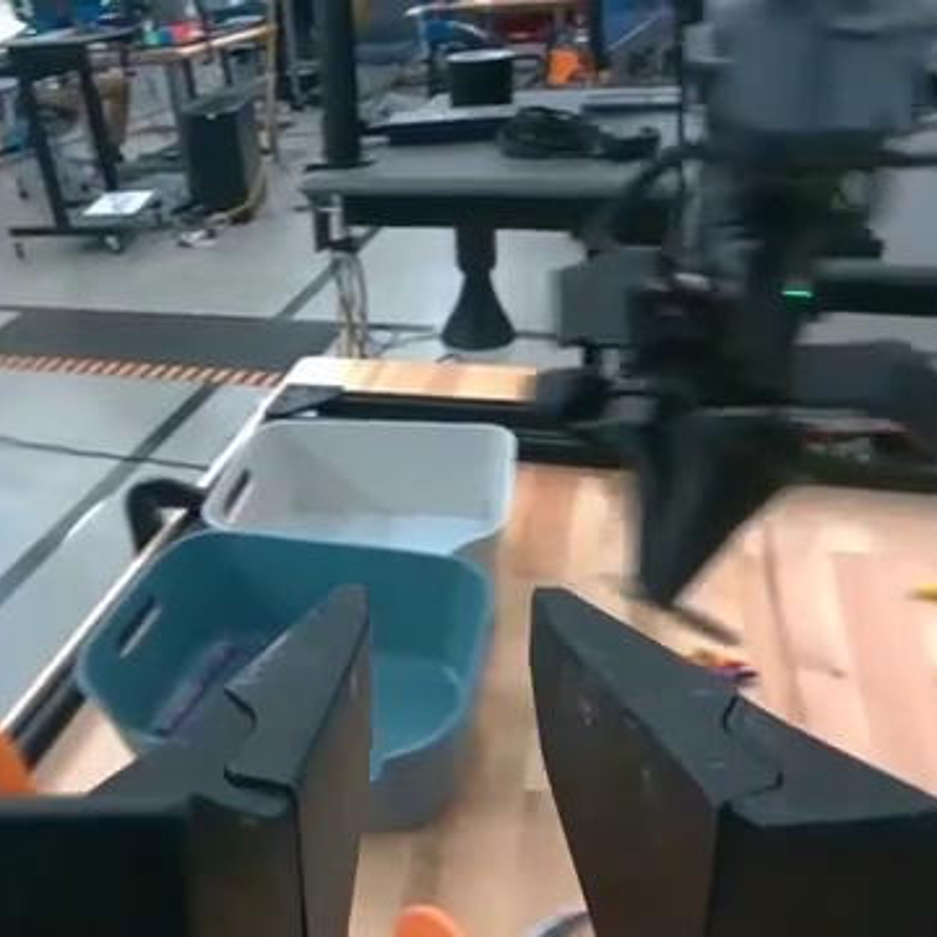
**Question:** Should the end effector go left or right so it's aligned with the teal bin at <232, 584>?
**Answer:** It's left for the teal bin at <232, 584>.

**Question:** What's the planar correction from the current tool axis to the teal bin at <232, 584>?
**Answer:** You'd move 4.1 in to the left and 7.5 in down.

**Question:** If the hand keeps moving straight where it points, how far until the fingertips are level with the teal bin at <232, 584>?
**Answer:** Roughly 15.1 in ahead of the tips.

